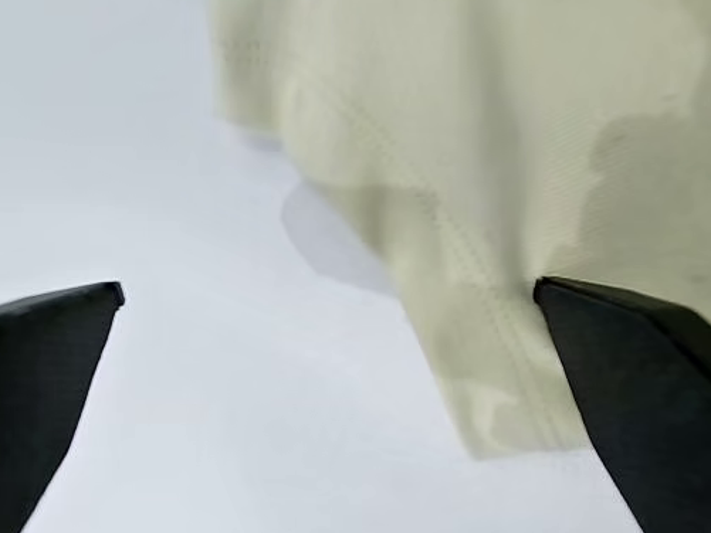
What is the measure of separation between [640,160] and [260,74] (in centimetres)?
9.8

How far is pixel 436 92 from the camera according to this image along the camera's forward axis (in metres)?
0.099

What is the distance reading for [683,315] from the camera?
0.065m

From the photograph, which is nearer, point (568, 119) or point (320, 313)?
point (568, 119)

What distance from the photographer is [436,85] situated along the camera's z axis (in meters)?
0.100

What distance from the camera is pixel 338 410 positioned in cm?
14.5

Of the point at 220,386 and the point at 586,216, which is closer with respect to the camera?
the point at 586,216

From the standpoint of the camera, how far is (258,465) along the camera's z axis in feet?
0.529

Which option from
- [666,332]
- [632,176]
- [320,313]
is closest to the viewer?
[666,332]

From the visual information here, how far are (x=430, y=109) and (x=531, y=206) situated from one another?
0.032 metres

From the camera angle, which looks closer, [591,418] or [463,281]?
[591,418]

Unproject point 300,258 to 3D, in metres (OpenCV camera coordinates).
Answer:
(-0.018, -0.003, 0.143)

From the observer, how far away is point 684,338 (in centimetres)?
6.0

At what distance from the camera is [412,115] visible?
10.2cm

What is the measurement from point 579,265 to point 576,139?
27mm

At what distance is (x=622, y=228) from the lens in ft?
0.303

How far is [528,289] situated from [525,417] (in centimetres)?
3.8

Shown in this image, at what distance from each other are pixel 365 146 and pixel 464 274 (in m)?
0.040

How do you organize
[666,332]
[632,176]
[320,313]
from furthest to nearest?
[320,313], [632,176], [666,332]

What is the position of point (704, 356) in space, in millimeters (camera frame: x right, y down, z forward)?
(47, 12, 57)

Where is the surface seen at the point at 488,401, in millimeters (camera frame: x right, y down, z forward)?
(37, 38, 117)

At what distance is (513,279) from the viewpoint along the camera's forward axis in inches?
4.00
